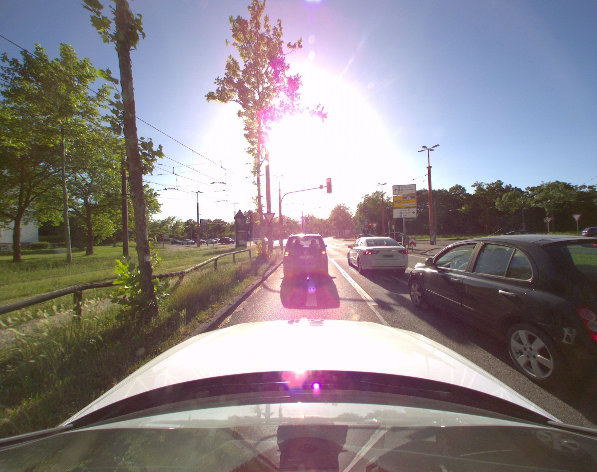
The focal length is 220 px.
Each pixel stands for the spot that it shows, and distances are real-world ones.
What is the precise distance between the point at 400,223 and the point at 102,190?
67640mm

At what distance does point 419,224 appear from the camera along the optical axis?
6484cm

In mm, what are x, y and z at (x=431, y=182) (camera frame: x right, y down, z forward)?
(16703, -6731, 29017)

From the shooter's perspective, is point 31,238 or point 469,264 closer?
point 469,264

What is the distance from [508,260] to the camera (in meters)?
3.09

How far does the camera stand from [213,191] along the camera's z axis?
2272cm

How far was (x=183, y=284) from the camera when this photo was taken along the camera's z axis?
4811 mm

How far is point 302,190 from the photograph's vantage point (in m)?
17.8

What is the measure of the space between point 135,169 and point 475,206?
76956mm

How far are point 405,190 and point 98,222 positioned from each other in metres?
36.4

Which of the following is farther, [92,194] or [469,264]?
[92,194]

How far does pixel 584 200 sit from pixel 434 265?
74.6 meters

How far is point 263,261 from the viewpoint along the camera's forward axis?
39.3ft

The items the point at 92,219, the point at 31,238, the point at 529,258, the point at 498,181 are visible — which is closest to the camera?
the point at 529,258

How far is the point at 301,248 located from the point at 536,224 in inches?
2840

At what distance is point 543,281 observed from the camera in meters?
2.38

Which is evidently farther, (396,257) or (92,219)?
(92,219)

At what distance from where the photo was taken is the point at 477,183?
63.3 m

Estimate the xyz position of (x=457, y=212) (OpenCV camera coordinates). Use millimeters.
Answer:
(39924, -5624, 57767)

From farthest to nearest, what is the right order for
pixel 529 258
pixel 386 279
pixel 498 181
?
pixel 498 181
pixel 386 279
pixel 529 258

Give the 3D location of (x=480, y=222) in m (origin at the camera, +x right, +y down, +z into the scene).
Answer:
(48.53, -3.22, 60.93)

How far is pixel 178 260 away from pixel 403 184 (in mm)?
21151

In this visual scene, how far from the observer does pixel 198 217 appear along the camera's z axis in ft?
168
